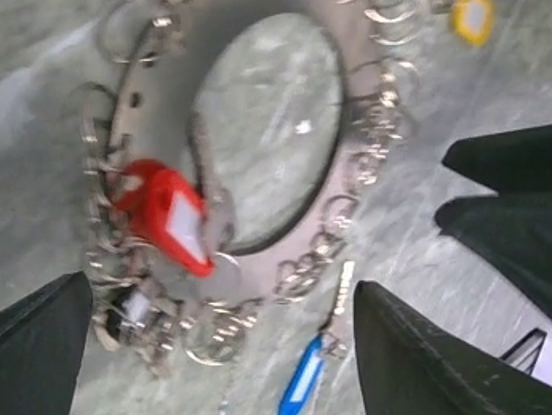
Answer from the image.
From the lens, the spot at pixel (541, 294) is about 25 centimetres away.
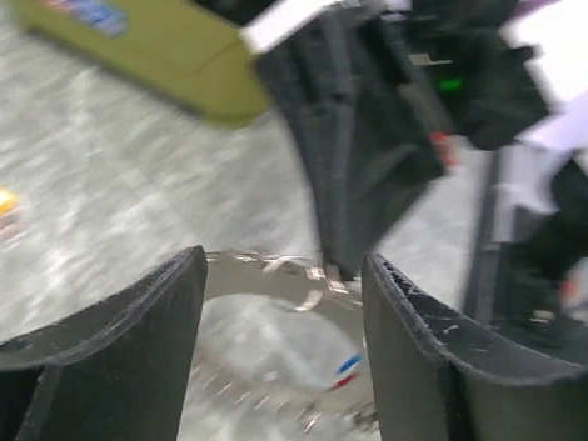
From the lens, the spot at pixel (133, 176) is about 47 centimetres away.
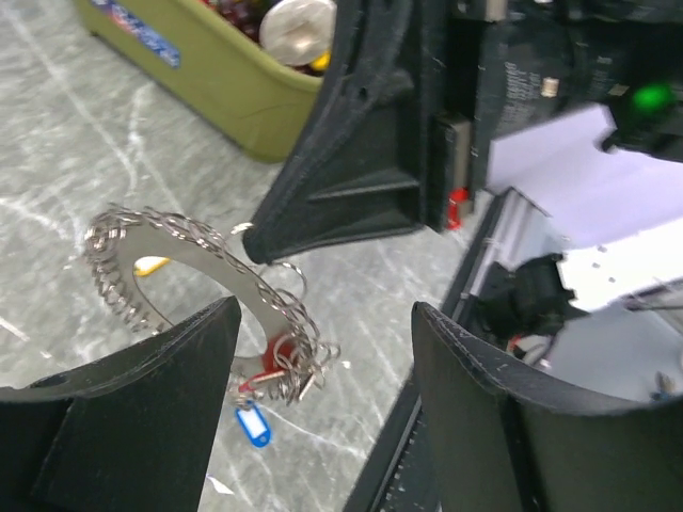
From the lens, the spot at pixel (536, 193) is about 76 centimetres away.
